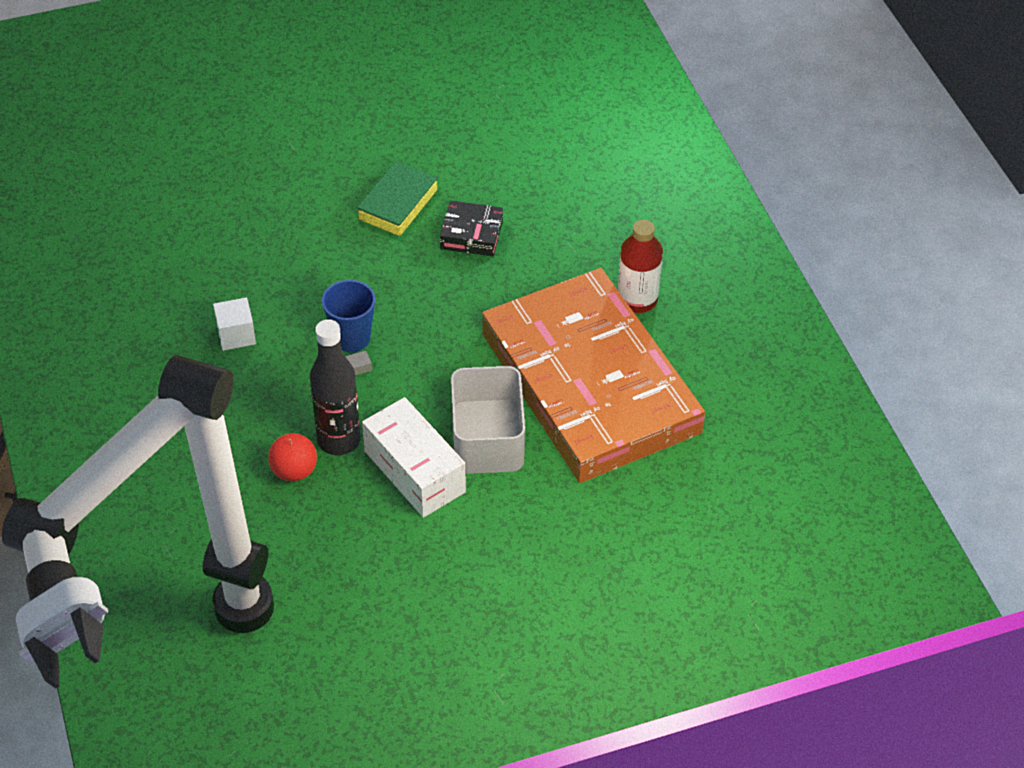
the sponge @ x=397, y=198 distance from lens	2.86 meters
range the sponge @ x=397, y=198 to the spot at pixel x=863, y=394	0.76 meters
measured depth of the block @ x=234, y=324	2.67 meters
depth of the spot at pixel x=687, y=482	2.56 meters
